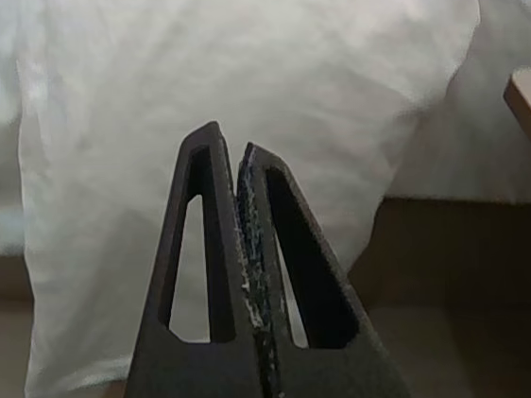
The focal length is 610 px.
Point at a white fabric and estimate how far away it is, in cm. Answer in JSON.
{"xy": [265, 8], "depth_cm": 41.2}
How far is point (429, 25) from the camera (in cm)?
43.1
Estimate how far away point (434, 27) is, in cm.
43.2
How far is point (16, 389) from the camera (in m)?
0.776
